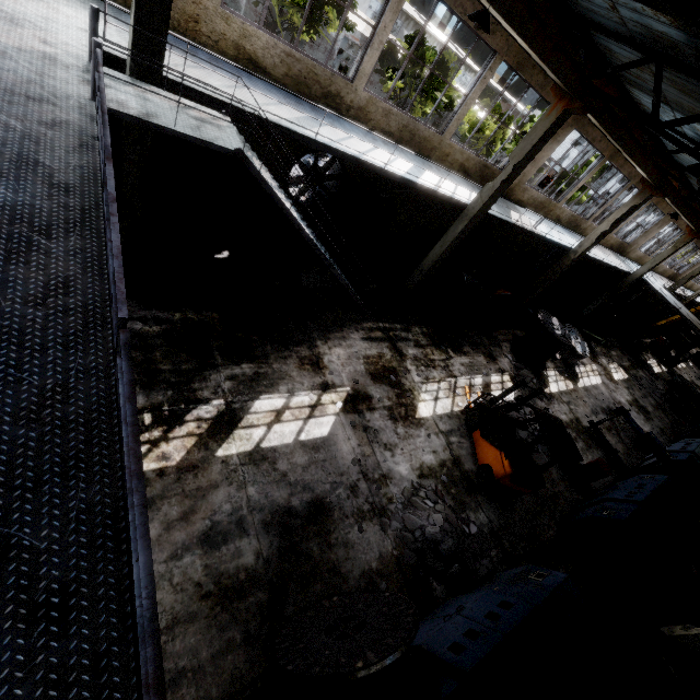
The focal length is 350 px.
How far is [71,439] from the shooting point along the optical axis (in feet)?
7.62

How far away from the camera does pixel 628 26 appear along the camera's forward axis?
9172 millimetres

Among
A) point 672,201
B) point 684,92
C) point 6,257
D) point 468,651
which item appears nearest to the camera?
point 6,257

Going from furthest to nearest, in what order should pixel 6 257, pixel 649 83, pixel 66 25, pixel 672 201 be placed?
pixel 672 201 > pixel 649 83 > pixel 66 25 > pixel 6 257

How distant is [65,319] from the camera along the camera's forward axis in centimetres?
278

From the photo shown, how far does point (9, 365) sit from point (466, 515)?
9.41 meters

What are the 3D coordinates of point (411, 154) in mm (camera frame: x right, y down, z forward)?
(2208, -6977, 12508)

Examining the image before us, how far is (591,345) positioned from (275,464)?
22961 mm

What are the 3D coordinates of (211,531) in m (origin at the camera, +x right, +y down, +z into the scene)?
(-2.36, 3.08, 5.96)

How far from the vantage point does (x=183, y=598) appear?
5250 mm

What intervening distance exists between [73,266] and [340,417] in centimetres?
665

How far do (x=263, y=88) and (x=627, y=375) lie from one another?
26.3 metres

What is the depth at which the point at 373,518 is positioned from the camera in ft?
25.0

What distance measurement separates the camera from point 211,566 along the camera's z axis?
18.6 ft

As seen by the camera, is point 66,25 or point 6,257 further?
point 66,25

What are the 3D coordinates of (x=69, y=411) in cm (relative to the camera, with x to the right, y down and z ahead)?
(-193, 43, 241)

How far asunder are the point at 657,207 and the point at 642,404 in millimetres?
13181

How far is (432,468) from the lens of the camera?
9.38m

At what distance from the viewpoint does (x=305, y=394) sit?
8.77m

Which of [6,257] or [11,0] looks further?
[11,0]

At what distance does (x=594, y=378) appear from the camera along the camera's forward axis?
64.4 feet

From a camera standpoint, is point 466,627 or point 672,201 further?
point 672,201

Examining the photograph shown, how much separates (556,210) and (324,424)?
18342mm
